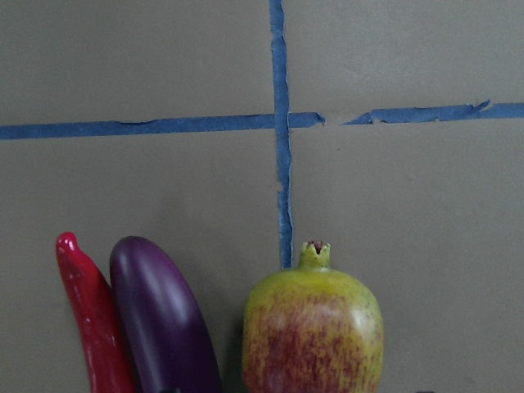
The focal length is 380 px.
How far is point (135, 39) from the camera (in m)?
0.263
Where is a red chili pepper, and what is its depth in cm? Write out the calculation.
Position in the image: (88, 290)
Opposite edges: (76, 318), (115, 308)
Span in the image = sqrt((115 - 76)^2 + (318 - 308)^2) = 40 px
Physical span ≈ 2.2 cm
Depth = focal length * physical span / span in the image = 380 * 2.2 / 40 = 20.9 cm
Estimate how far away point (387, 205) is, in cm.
24.2
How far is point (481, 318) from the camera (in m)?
0.231
